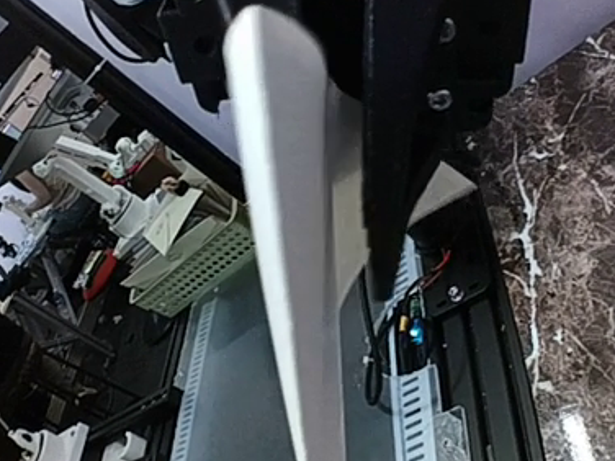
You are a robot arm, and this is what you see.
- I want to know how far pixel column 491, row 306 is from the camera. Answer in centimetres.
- 46.5cm
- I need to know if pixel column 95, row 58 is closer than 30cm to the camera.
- no
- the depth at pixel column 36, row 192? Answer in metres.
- 3.274m
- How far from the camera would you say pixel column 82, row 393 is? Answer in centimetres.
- 261.8cm
